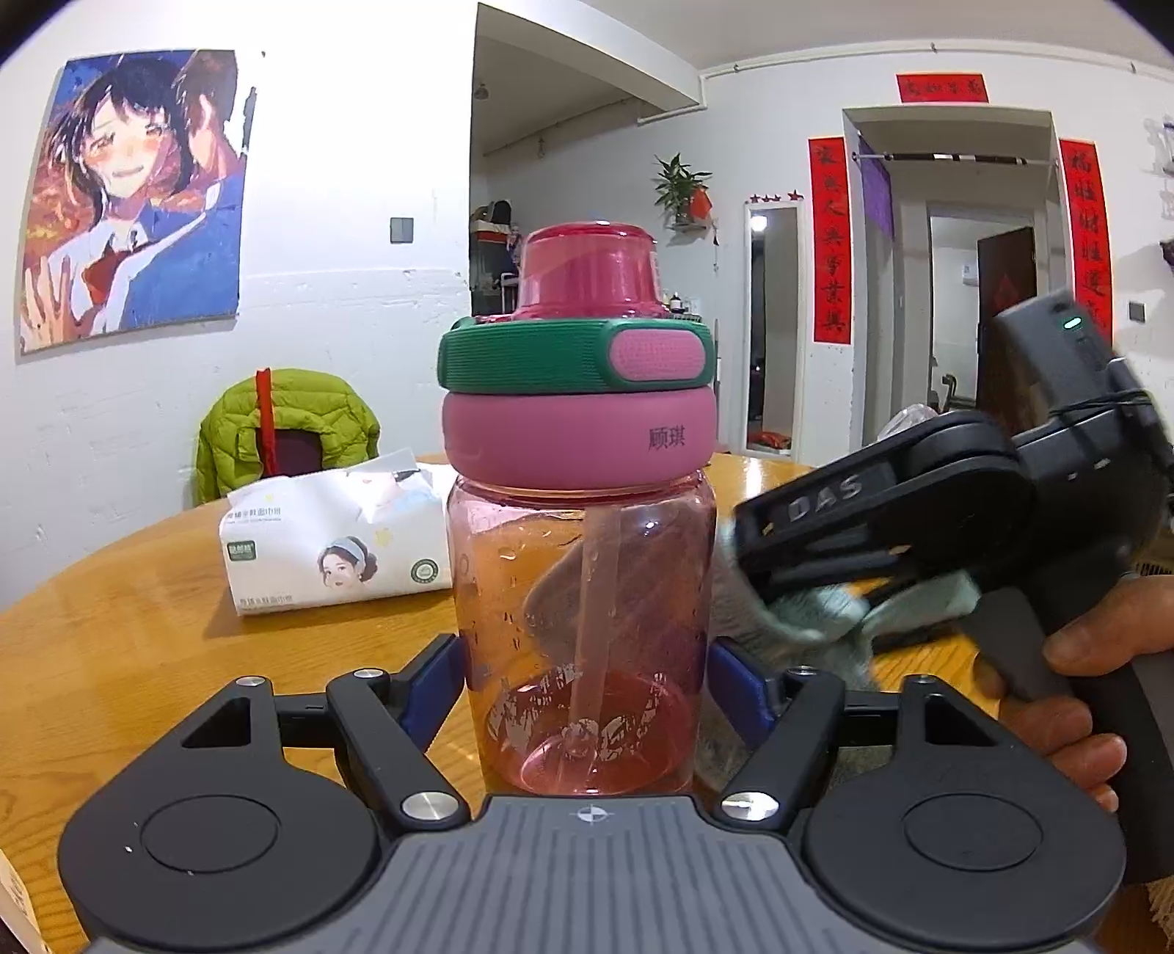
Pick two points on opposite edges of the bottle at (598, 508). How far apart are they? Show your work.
Real size ≈ 5.9 cm
Opposite edges: (448, 516), (714, 503)
Apparent size = √((714 - 448)² + (516 - 503)²) = 266 px
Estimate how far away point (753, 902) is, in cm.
4.4
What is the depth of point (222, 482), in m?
1.14
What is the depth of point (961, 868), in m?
0.04
